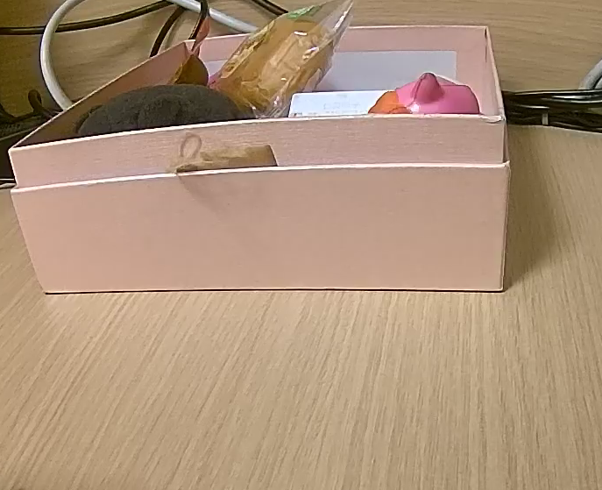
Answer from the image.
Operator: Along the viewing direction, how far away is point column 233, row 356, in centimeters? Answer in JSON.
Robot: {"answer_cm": 21.7}
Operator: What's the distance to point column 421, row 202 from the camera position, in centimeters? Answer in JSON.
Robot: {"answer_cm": 21.7}
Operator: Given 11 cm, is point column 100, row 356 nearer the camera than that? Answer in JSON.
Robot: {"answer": false}
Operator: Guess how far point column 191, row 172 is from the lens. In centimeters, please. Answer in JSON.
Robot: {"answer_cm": 23.1}
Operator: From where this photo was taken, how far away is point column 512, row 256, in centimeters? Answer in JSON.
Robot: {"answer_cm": 25.1}
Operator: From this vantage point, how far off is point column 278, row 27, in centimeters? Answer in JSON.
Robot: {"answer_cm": 30.2}
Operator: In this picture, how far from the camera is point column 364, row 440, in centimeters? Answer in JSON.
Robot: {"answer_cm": 17.4}
